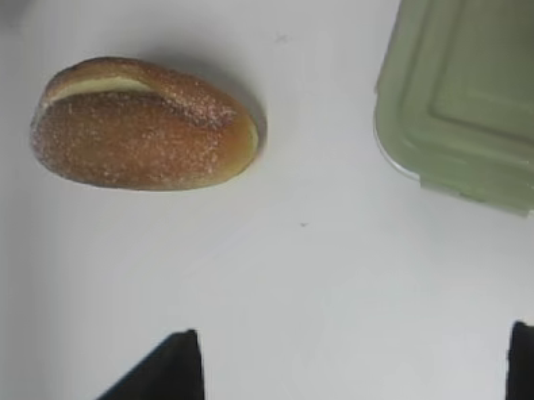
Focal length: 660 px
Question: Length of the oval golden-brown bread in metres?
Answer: approx. 0.11 meters

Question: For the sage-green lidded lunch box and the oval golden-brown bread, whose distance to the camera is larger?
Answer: the oval golden-brown bread

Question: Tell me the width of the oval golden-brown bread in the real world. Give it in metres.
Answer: approx. 0.06 meters

